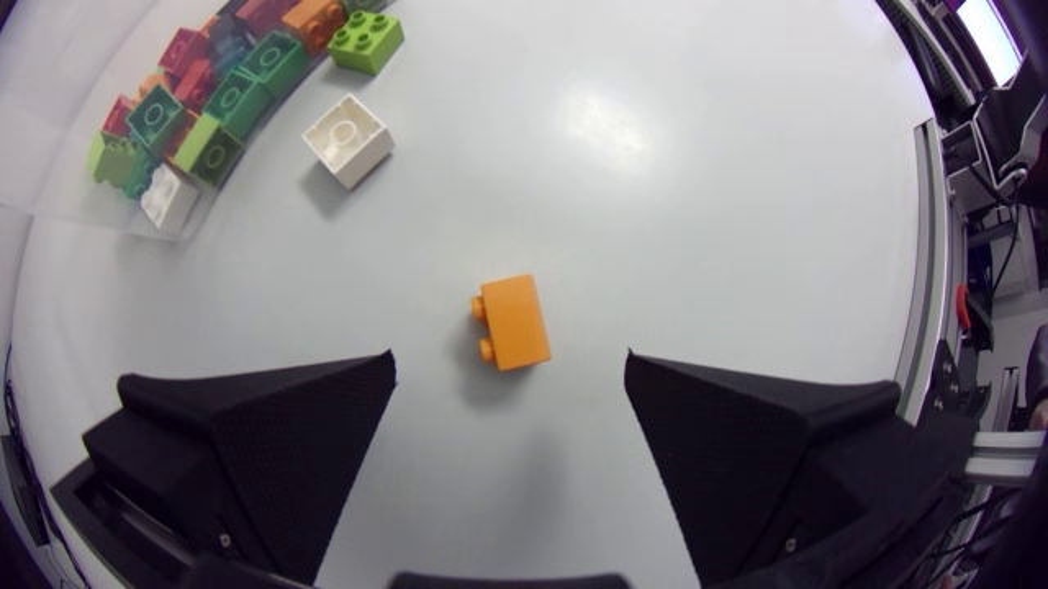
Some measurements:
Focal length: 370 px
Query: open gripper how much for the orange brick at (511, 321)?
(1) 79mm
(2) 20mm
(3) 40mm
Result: (2) 20mm
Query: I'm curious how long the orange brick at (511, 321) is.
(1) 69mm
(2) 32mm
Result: (2) 32mm
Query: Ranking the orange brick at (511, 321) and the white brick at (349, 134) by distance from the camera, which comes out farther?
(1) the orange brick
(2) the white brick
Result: (2) the white brick
